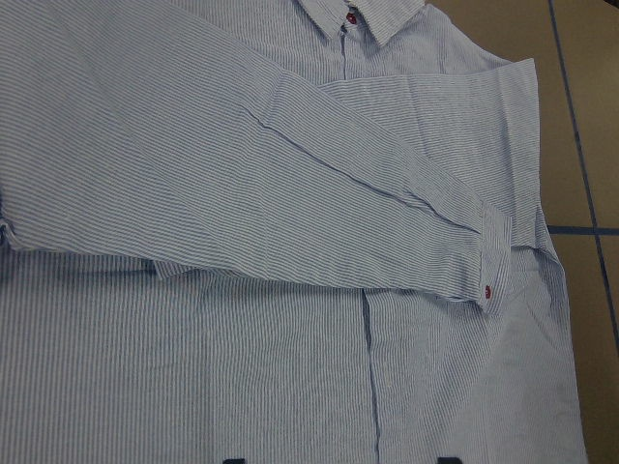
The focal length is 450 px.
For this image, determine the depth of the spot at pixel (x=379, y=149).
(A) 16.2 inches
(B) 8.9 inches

A

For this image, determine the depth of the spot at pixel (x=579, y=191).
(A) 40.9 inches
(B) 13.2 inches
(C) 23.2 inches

C

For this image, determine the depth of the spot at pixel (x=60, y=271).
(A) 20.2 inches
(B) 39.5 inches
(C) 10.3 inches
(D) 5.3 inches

C

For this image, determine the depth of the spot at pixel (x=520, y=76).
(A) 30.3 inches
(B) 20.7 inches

B

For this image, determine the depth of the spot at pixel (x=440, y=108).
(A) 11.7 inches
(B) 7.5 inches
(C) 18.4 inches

C

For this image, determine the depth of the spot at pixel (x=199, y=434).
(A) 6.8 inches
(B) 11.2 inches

B

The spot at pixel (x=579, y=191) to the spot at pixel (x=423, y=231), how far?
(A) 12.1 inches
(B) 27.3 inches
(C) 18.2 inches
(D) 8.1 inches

A

